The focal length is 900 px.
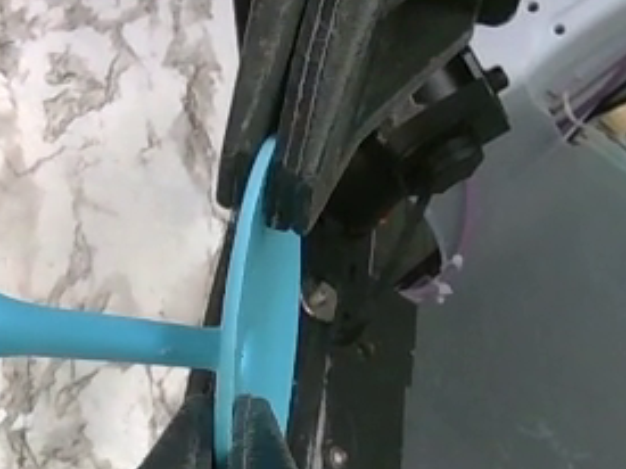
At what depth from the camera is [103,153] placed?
19.66 inches

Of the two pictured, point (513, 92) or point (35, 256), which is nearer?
point (35, 256)

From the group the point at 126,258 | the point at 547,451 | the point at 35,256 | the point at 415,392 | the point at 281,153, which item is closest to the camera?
the point at 281,153

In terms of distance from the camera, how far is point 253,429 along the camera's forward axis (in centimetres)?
12.3

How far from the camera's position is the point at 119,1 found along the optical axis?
57.4 centimetres

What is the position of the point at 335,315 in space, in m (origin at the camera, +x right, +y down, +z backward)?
(0.013, 0.049, -0.537)

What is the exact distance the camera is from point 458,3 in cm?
19.0

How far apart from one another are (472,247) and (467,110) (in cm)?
21.7

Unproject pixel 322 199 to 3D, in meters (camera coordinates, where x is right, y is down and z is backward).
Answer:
(0.001, -0.006, -0.147)

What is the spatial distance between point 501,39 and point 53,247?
0.253 m

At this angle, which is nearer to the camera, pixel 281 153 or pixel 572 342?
pixel 281 153

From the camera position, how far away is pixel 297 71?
0.454 feet

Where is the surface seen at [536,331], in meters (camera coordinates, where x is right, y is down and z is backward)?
(0.166, 0.073, -0.672)

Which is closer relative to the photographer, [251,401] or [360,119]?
[251,401]

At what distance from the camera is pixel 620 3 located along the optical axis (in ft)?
1.506

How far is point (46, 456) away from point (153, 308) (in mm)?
105

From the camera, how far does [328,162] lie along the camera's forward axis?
0.144 meters

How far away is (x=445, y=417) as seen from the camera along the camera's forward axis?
561mm

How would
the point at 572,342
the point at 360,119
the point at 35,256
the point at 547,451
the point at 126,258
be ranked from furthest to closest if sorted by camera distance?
1. the point at 572,342
2. the point at 547,451
3. the point at 126,258
4. the point at 35,256
5. the point at 360,119

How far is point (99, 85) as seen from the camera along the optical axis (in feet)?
1.720

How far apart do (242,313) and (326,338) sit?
38.9cm
